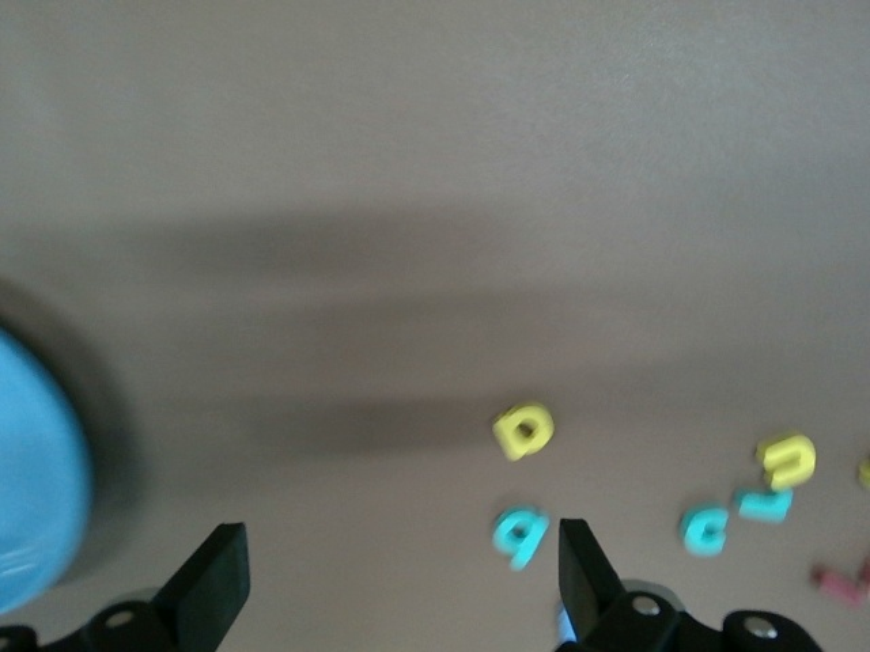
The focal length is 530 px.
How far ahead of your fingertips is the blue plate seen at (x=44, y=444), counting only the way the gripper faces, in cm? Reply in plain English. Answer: Along where the gripper points, the separation between its tips and the blue plate seen at (x=44, y=444) is 10.9 centimeters.
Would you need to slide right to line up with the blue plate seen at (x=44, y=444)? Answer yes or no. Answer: No.
